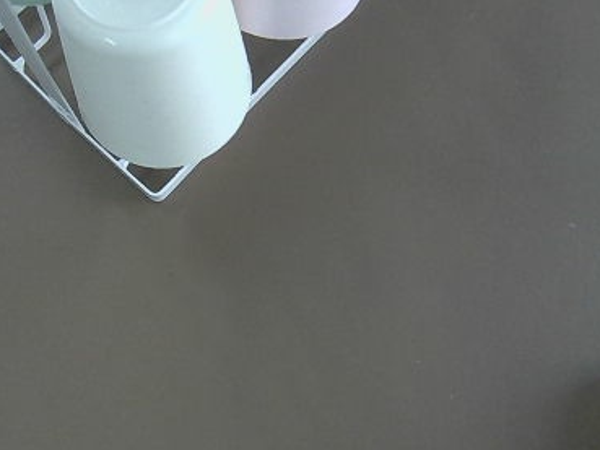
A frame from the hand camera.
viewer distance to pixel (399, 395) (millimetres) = 396
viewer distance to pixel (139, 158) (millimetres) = 315
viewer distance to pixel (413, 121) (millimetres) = 424
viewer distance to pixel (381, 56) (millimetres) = 429
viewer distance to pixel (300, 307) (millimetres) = 399
